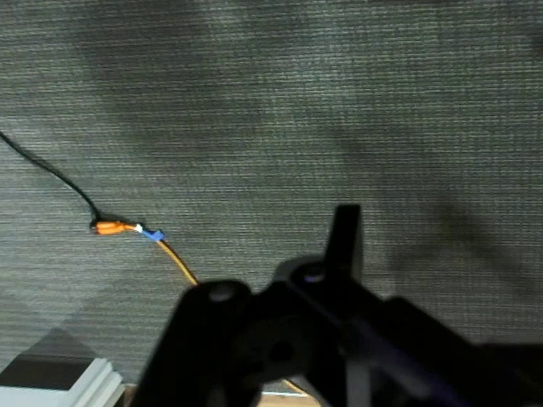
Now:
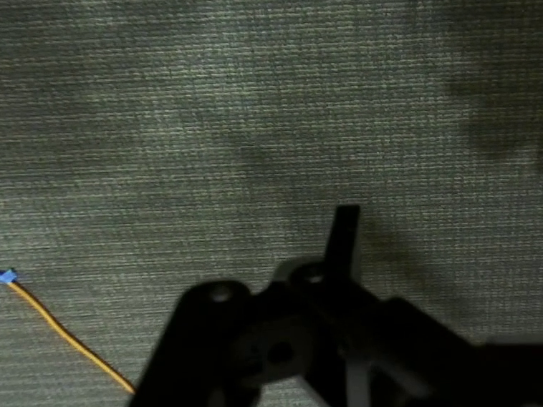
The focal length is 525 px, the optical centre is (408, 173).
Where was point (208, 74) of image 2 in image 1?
[316, 79]
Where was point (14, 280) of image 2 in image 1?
[161, 239]
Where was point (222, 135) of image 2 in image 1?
[326, 129]
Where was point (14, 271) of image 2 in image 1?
[162, 232]
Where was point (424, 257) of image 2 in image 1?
[494, 239]
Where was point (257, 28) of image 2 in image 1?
[357, 41]
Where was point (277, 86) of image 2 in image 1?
[372, 89]
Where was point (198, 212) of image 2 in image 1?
[304, 192]
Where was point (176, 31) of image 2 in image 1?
[292, 43]
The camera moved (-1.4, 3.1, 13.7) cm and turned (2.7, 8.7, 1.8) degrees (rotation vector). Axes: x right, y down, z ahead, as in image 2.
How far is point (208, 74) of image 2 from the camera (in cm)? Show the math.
Same point in image 1: (316, 79)
Lens distortion: small
Without the rotation = (316, 79) rotated by (-2.7, -8.7, -1.8) degrees = (229, 105)
Shift in y = 105 - 74 = 31 px
Pixels from centre = 105 - 173 = -68 px
Depth = (focal length * move down - pixels from centre * move ahead) / shift = (525 * 3.1 - (-68) * 13.7) / 31 = (1627.5 - (-931.6)) / 31 = 2559.1 / 31 = 82.6 cm
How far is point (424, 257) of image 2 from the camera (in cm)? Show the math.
Same point in image 1: (494, 239)
Lens distortion: small
Without the rotation = (494, 239) rotated by (-2.7, -8.7, -1.8) degrees = (416, 262)
Shift in x = 416 - 424 = -8 px, too small to triangulate
Depth: about 99.8 cm
